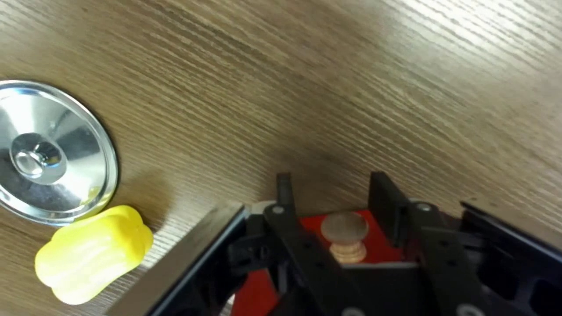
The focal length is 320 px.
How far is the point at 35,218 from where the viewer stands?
0.736 ft

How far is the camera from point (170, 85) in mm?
192

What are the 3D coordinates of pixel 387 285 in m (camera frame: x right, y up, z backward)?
(0.029, -0.035, -0.089)

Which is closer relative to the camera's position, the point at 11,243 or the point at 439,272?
the point at 439,272

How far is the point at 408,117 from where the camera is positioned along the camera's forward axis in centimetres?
19.3

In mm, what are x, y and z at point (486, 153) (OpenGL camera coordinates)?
(126, 3, -199)

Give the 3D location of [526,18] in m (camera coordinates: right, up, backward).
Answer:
(0.130, 0.075, -0.171)

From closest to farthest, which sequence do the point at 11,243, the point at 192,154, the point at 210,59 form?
the point at 210,59
the point at 192,154
the point at 11,243

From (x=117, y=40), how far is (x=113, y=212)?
0.342 feet

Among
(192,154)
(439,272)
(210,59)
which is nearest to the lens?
(439,272)

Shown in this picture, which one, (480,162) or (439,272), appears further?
(480,162)

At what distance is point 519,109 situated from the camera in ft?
0.619

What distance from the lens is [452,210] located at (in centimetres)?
21.4

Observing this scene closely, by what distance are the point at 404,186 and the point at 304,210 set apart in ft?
0.220

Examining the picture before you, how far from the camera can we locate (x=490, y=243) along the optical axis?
0.379 feet

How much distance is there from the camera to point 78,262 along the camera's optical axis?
0.633 ft

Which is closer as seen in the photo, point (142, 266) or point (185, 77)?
point (185, 77)

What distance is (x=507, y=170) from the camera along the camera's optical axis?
0.665ft

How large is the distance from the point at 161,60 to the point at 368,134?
131 mm

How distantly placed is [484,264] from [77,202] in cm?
23.5

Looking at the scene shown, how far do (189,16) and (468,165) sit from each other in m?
0.189

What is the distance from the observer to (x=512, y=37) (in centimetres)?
17.5

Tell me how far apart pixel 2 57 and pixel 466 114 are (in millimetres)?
276
